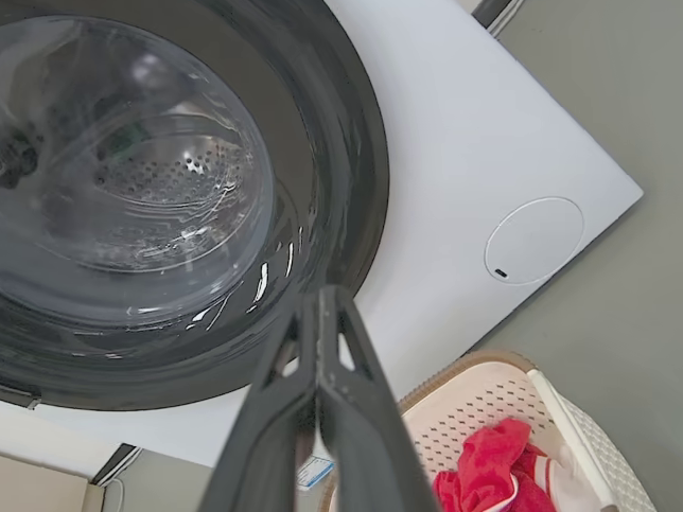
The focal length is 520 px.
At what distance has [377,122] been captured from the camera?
0.410 metres

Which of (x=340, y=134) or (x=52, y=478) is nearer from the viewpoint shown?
(x=340, y=134)

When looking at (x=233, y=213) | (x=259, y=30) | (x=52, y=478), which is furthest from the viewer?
(x=52, y=478)

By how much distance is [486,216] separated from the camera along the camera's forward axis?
511mm

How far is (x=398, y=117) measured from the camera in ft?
1.399

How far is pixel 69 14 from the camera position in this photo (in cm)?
33.8

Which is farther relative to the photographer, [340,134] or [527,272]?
[527,272]

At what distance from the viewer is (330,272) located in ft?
1.646

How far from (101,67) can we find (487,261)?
0.408 m

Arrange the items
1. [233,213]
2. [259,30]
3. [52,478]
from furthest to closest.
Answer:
[52,478]
[233,213]
[259,30]

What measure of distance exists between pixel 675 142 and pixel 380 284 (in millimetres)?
359

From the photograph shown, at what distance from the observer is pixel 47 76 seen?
1.277 ft

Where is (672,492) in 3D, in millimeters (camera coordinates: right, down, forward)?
(273, 195, 448)

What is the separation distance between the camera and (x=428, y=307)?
1.885 feet

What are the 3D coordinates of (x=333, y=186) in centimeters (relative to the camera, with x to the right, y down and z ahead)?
(-0.7, -6.0, 45.0)

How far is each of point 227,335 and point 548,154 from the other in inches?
14.14

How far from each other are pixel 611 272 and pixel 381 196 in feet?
0.940

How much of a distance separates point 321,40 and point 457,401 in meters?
0.356

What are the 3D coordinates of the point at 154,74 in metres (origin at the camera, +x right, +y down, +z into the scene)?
(-0.156, -0.151, 0.414)

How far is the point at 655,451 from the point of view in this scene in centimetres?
47.1

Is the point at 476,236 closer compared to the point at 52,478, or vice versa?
the point at 476,236

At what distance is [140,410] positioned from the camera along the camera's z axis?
0.565m

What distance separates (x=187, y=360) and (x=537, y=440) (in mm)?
351
